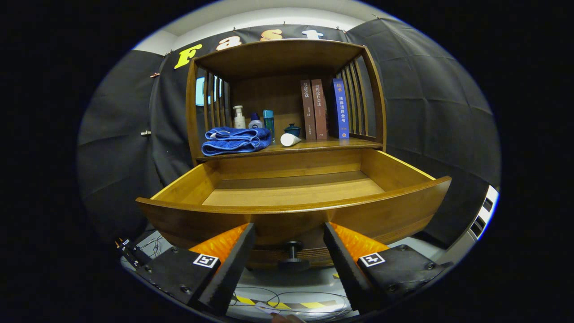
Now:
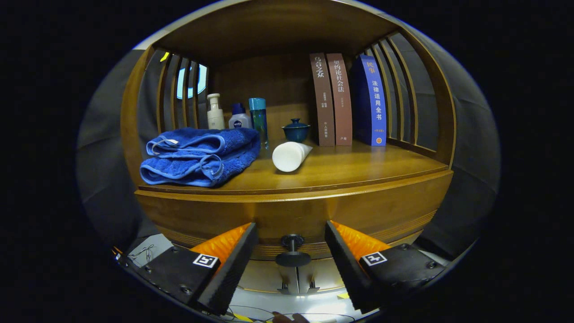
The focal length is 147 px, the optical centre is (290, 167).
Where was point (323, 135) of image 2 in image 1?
[308, 133]
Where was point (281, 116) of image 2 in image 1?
[282, 121]
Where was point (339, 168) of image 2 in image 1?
[311, 145]
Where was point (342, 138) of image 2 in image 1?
[320, 135]
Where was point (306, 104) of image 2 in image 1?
[298, 113]
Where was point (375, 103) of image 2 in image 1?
[340, 111]
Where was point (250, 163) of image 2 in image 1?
[267, 145]
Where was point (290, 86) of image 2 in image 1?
[288, 101]
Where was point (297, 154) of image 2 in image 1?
[292, 138]
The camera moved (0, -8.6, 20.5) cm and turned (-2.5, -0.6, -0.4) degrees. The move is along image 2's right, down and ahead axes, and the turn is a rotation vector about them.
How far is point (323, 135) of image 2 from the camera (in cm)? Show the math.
Same point in image 1: (308, 133)
Lens distortion: too large to triangulate
Estimated depth ≈ 31.1 cm
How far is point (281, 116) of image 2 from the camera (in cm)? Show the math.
Same point in image 1: (282, 121)
Lens distortion: too large to triangulate
Estimated depth ≈ 44.8 cm
